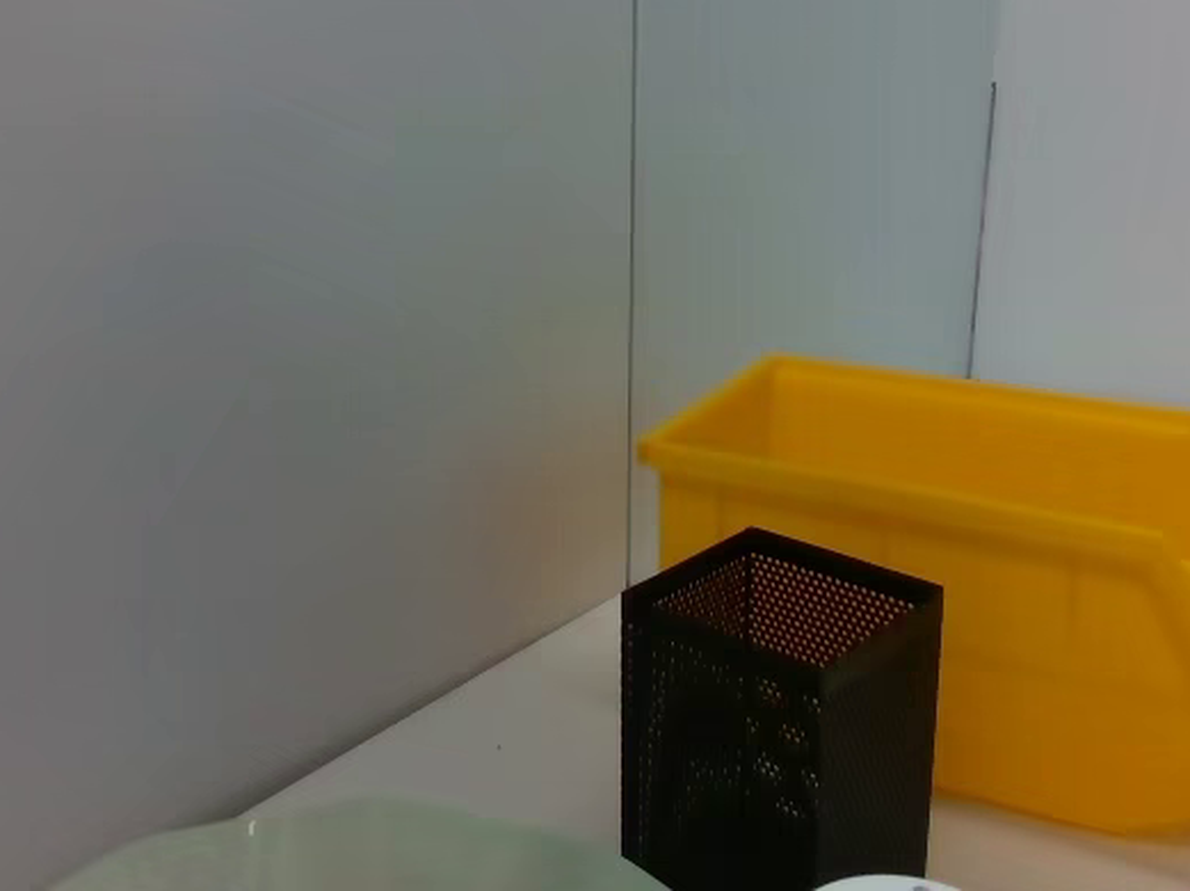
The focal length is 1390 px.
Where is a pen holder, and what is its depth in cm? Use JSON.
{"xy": [782, 741], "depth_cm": 39.4}
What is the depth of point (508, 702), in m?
0.58
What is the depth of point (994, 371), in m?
0.97
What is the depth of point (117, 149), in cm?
42.1
